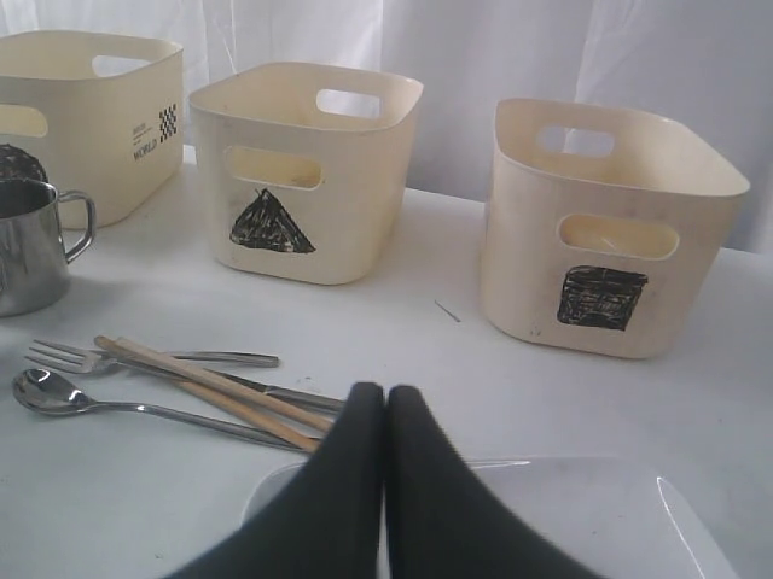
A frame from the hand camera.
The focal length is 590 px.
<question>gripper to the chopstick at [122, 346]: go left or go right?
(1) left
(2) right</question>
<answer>1</answer>
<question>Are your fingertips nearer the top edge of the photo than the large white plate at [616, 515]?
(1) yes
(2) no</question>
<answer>1</answer>
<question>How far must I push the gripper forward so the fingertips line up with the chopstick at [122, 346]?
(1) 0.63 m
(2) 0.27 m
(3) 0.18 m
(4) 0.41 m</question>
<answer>2</answer>
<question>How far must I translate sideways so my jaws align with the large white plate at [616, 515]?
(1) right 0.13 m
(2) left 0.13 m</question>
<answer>1</answer>
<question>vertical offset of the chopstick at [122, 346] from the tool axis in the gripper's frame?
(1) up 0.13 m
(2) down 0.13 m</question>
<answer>2</answer>
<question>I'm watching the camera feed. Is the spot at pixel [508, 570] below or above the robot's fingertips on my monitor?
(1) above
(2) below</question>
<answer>2</answer>
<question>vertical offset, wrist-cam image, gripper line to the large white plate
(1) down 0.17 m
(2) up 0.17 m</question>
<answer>1</answer>
